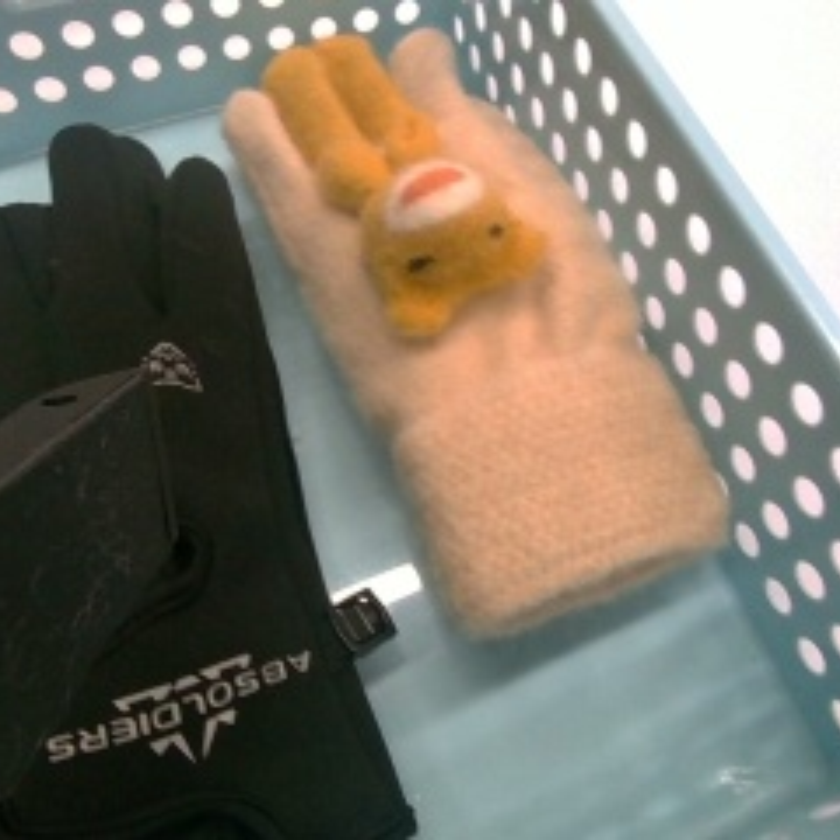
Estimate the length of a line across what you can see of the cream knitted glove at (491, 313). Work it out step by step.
Physical size ≈ 7.3 cm
Endpoints: (350, 380), (609, 257)
Size in pixels = √((609 − 350)² + (380 − 257)²) = 287 px
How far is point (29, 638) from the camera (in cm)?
6.9
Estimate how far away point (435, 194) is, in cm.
17.1
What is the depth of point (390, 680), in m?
0.187
